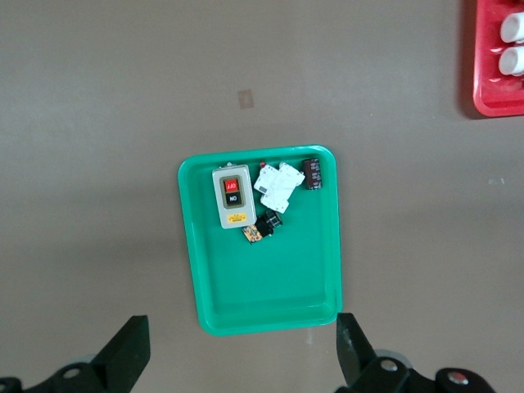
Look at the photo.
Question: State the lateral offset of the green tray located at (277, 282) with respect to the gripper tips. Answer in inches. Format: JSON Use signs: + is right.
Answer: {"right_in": 1.3}

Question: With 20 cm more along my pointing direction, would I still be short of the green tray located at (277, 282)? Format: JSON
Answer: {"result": true}

